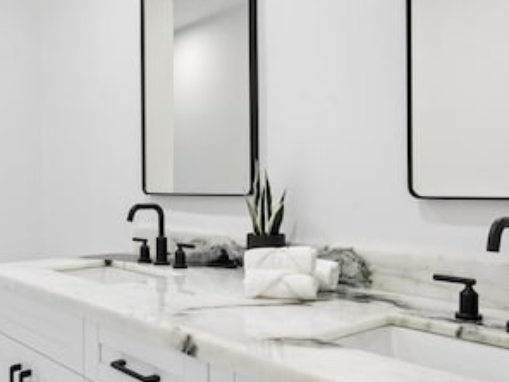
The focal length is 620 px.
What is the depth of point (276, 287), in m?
1.40
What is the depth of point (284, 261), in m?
1.45
